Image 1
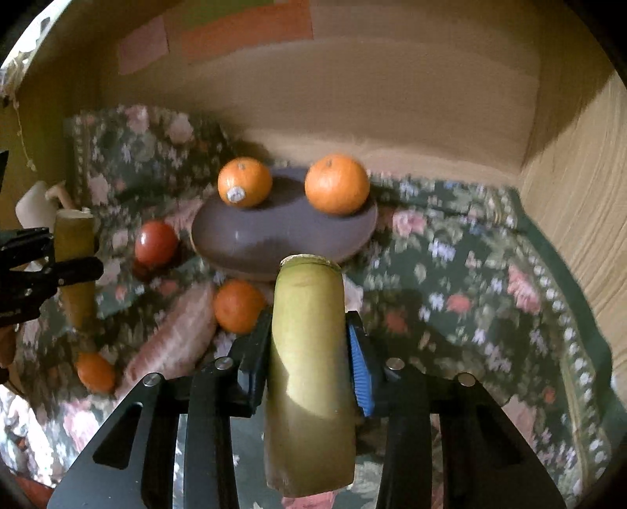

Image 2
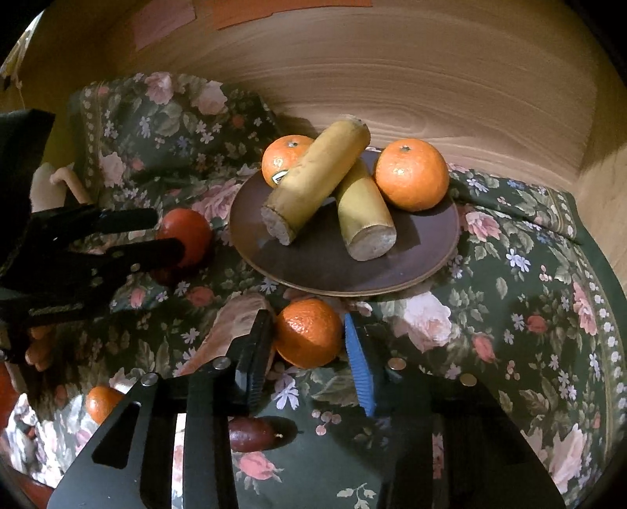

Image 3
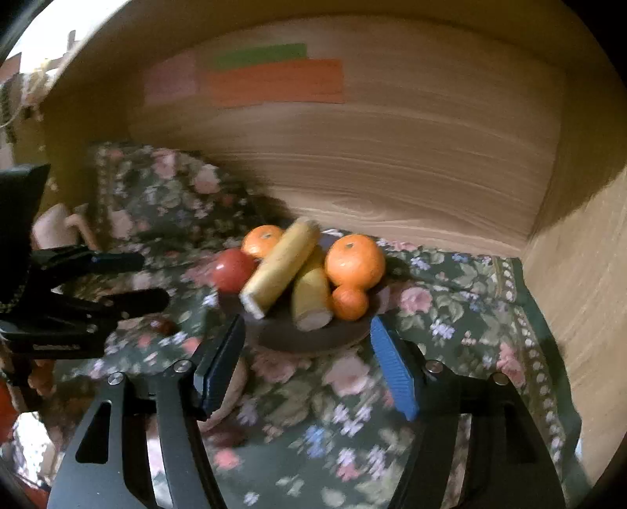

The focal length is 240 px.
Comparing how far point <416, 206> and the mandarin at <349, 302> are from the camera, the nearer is the mandarin at <349, 302>.
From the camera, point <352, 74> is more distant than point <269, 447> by 8.7 centimetres.
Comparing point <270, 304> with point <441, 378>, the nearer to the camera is point <441, 378>.
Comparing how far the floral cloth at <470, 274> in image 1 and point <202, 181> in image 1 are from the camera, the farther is point <202, 181> in image 1.
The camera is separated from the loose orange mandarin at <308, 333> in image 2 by 10.6 centimetres.
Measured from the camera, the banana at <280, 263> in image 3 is 23.7 centimetres away.
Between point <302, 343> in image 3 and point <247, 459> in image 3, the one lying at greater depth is point <302, 343> in image 3.
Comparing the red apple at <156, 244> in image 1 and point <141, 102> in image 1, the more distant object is point <141, 102> in image 1.
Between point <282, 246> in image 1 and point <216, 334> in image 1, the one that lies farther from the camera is point <282, 246> in image 1.
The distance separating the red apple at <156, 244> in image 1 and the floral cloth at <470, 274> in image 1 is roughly 30.1 centimetres.
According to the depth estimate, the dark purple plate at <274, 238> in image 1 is 23.4 centimetres from the camera.
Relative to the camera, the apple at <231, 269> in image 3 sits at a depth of 23.8 centimetres.
